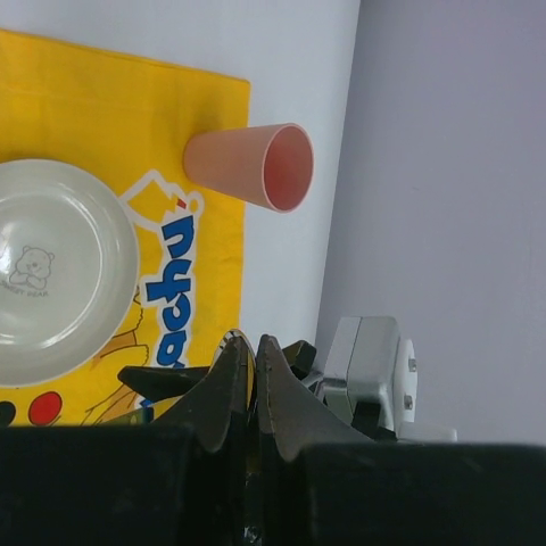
Considering true physical size, which is larger: the cream round glazed plate at (x=22, y=266) or the cup?
=> the cream round glazed plate
Regarding the picture, is the cup down or up from the cream round glazed plate at (x=22, y=266)?
=> up
Which horizontal direction must the cream round glazed plate at (x=22, y=266) itself travel to be centred in the picture?
=> right
